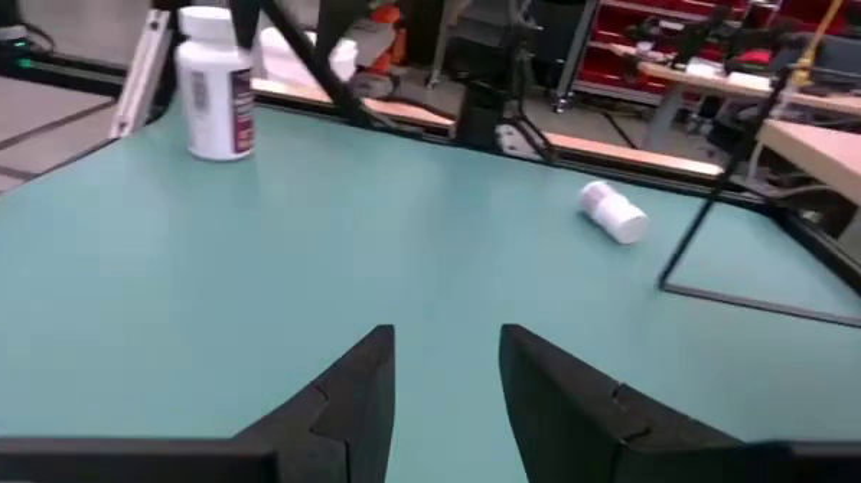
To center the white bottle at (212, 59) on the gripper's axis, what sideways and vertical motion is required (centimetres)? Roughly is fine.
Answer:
It's 18 cm to the left and 8 cm up.
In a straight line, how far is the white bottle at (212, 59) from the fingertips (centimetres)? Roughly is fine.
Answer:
I estimate 40 cm.
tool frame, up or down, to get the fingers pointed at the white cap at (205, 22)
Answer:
In the end effector's frame, pointing straight at the white cap at (205, 22) requires the gripper to move up.
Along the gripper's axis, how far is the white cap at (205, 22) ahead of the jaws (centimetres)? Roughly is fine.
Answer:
35 cm in the pointing direction.
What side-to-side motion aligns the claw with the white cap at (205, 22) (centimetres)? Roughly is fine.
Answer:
It comes to 18 cm to the left.
